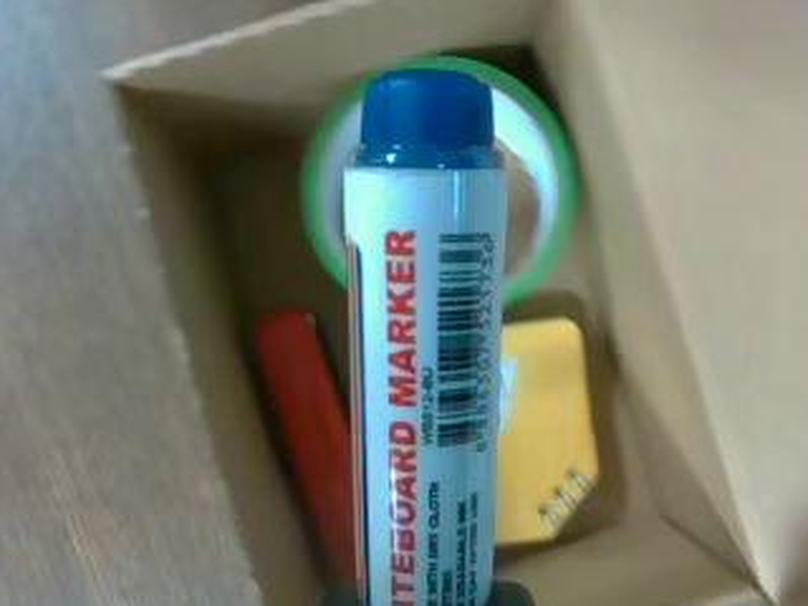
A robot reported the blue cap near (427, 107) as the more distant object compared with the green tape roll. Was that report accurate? No
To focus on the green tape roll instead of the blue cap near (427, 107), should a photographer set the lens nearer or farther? Farther
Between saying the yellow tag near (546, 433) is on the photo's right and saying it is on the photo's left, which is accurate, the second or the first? The first
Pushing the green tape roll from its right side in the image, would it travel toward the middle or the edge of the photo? The middle
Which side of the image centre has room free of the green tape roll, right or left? Left
